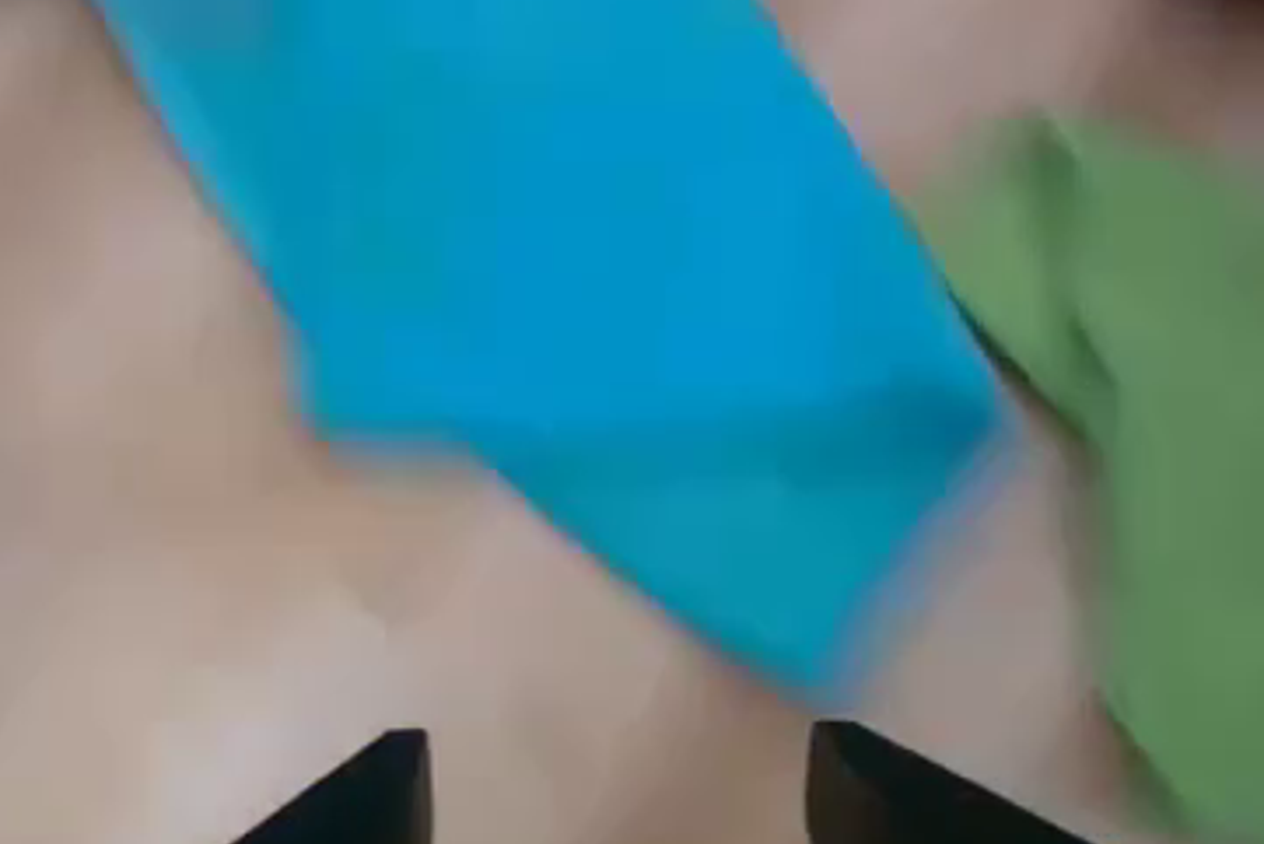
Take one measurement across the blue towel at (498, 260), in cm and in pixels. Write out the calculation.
Physical span ≈ 16.7 cm
Endpoints: (304, 394), (792, 59)
Span in the image = √((792 − 304)² + (394 − 59)²) = 592 px
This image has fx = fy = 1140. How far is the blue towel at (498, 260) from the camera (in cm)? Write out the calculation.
Distance = focal length × physical span / span in the image = 1140 × 16.7 / 592 = 32.2 cm
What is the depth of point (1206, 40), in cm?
33.2
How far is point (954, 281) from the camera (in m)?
0.311
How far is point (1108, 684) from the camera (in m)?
0.291
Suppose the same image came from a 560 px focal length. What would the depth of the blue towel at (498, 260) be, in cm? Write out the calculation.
Distance = focal length × physical span / span in the image = 560 × 16.7 / 592 = 15.8 cm
